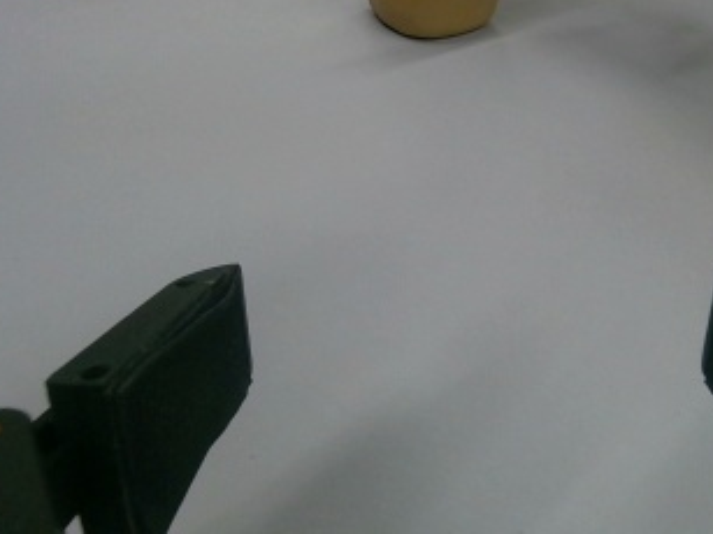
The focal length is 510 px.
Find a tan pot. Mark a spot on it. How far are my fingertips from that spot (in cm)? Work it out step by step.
Where the fingertips would meet: pixel (463, 289), depth ≈ 11.4 cm
Tan pot: pixel (428, 5), depth ≈ 29.3 cm
Ahead = object depth − fingertip depth = 29.3 − 11.4 = 17.9 cm
Right of the fingertips ≈ -0.5 cm
Down from the fingertips ≈ -15.3 cm
Total distance = √(ahead² + right² + down²) = √(17.9² + (-0.5)² + (-15.3)²) = 23.6 cm
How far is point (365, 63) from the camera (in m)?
0.282
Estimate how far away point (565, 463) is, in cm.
14.0
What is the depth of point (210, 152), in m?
0.215
